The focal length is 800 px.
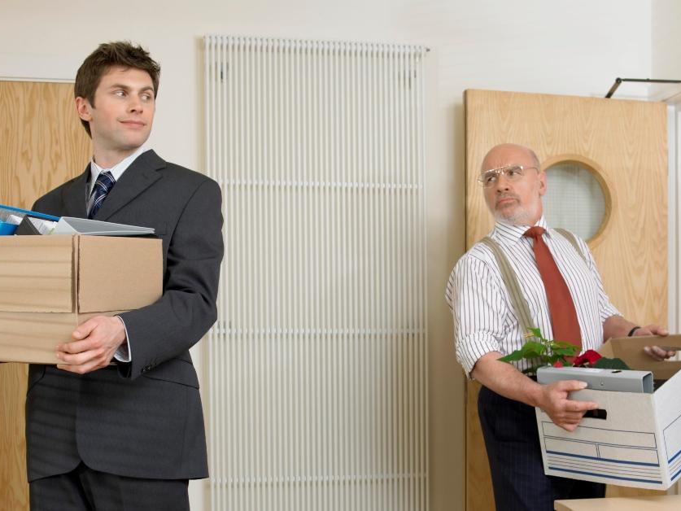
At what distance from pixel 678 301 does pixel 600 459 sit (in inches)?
73.8

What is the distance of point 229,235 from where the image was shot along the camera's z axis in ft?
10.0

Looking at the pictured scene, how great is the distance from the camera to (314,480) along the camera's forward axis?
3086 mm

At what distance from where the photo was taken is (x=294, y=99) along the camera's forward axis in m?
3.11

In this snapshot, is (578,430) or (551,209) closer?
(578,430)

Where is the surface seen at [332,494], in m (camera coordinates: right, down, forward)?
(-0.03, 0.92, 3.10)

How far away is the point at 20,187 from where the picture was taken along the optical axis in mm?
3065

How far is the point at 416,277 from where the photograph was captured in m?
3.14

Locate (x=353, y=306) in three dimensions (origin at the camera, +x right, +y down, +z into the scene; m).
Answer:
(0.05, 0.20, 3.12)

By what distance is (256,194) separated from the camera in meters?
3.07

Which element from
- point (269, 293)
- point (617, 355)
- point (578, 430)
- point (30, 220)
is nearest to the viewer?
point (30, 220)

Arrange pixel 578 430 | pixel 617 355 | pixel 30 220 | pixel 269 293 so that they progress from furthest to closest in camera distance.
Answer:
1. pixel 269 293
2. pixel 617 355
3. pixel 578 430
4. pixel 30 220

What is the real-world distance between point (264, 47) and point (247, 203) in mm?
605

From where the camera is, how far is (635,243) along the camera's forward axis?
10.5 feet

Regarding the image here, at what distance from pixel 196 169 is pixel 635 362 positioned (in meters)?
1.81

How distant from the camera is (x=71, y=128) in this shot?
310cm

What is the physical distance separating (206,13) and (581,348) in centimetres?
201

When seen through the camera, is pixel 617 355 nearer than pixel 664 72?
Yes

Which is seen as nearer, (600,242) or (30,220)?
(30,220)

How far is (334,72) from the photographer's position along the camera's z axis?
3.14 metres

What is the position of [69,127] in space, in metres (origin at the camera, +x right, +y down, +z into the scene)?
(-1.03, -0.49, 3.09)

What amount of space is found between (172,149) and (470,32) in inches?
51.1

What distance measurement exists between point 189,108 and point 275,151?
14.7 inches
